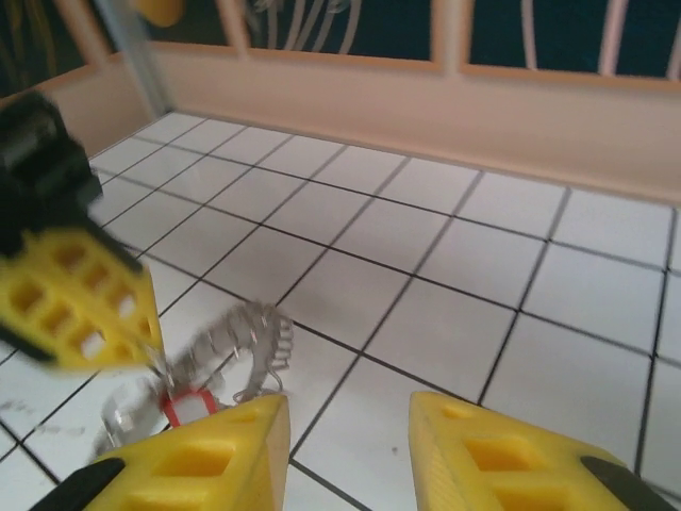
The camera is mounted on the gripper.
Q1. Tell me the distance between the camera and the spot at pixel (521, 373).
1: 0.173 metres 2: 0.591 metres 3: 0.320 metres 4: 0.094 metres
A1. 3: 0.320 metres

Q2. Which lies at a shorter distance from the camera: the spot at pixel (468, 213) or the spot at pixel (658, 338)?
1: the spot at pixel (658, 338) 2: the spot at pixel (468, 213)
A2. 1: the spot at pixel (658, 338)

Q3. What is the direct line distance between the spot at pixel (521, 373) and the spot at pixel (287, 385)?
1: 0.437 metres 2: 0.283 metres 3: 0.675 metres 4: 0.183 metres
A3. 4: 0.183 metres

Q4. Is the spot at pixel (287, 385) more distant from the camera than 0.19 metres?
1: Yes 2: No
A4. 1: Yes

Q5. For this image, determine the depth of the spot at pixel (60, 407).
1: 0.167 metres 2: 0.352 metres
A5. 2: 0.352 metres

